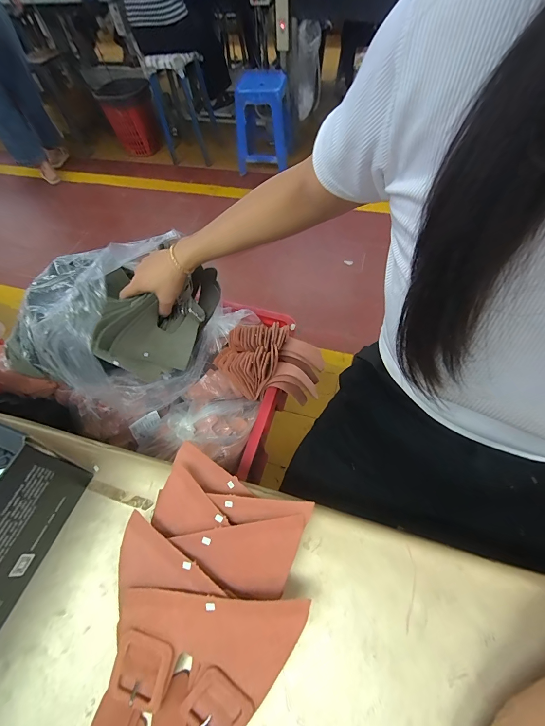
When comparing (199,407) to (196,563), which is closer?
(196,563)

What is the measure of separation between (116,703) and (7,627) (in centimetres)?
12.6

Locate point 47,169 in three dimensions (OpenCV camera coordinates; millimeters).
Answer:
(-1535, -1322, 2136)

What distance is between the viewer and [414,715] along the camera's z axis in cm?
24.8

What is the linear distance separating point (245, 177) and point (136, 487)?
2.067 metres

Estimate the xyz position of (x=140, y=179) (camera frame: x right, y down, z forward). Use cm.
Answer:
(-87.2, -122.0, 207.5)

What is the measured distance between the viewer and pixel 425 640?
0.893 ft

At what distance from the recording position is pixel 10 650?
28.5 cm

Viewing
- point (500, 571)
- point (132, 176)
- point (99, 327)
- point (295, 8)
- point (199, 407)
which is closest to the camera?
point (500, 571)

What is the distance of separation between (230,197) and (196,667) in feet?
7.021

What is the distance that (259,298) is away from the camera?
5.157 ft

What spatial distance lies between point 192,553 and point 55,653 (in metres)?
0.150

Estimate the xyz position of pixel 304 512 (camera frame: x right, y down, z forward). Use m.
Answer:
(0.031, 0.146, 0.305)

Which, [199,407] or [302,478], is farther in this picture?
[199,407]

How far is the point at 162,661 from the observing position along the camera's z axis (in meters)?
0.258

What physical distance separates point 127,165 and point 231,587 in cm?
262.1

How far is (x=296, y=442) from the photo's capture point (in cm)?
113.2

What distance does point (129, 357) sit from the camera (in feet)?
1.613

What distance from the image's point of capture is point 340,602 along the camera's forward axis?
289 mm

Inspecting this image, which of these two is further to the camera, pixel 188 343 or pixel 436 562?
pixel 188 343

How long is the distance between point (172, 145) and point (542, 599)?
271.4cm

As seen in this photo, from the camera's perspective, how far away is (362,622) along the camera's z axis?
28.0cm

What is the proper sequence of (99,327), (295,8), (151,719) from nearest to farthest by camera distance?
(151,719), (99,327), (295,8)
